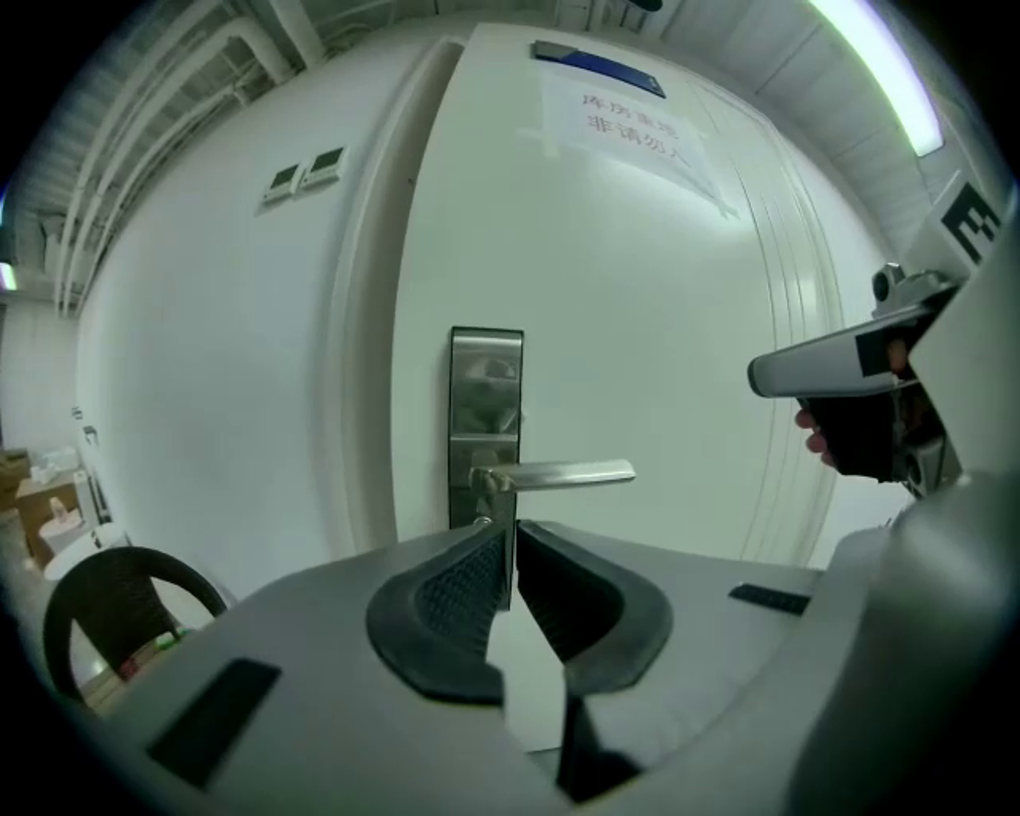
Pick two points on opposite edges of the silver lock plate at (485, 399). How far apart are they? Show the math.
Physical size ≈ 6.7 cm
Edge pixels: (448, 426), (520, 428)
Size in the image = √((520 - 448)² + (428 - 426)²) = 72 px
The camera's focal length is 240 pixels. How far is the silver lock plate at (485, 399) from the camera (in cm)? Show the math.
Distance = focal length · physical size / size in the image = 240 · 6.7 / 72 = 22.3 cm
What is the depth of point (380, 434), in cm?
26.2
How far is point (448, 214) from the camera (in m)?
0.216
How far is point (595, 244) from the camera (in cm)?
23.5
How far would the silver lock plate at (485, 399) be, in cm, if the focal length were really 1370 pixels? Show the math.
Distance = focal length · physical size / size in the image = 1370 · 6.7 / 72 = 127.5 cm
